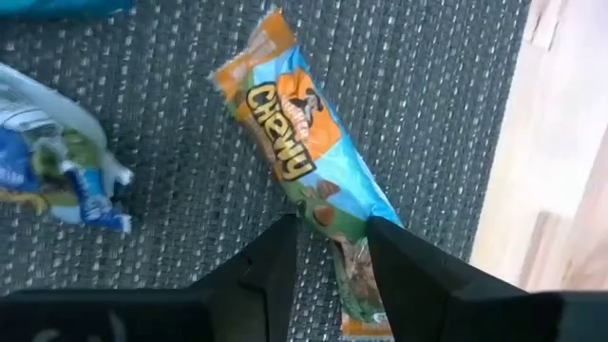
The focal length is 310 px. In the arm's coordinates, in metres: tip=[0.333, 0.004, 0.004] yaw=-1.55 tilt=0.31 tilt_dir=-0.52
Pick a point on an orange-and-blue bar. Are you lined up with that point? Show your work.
Orange-and-blue bar: at (302, 176)
Where the gripper would land: (335, 225)
Offset right in the image ~ -0.012 m
Offset up in the image ~ 0.018 m
Image right, in the arm's axes = (cos(yaw), sin(yaw)) = (cos(-1.55), sin(-1.55)) = (0.021, -1.000)
Image up, in the arm's axes = (-sin(yaw), cos(yaw)) = (1.000, 0.021)
Move = offset right * image right + offset up * image up = -0.012 * (0.021, -1.000) + 0.018 * (1.000, 0.021) = (0.018, 0.012) m
New position = tip + move = (0.333, 0.004) + (0.018, 0.012) = (0.351, 0.016) m
Length of the move = sqrt(0.018**2 + 0.012**2) = 0.022 m
Lined up (within 0.02 m)? 0.022 >= 0.02, so no
